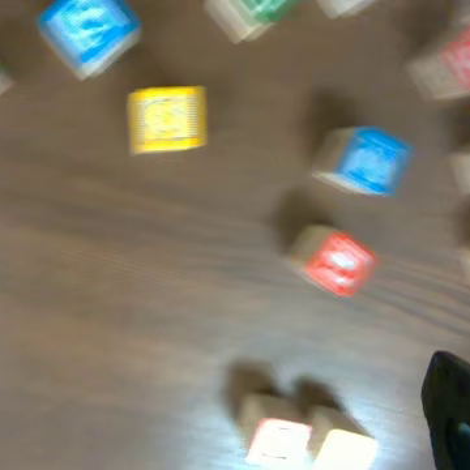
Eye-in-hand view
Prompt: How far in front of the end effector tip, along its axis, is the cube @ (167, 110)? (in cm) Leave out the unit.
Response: 15.4

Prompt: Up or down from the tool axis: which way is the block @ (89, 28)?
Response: up

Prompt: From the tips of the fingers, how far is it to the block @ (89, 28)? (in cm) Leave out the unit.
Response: 18.1

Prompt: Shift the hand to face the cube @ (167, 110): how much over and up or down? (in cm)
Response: 1.0 left and 3.4 up

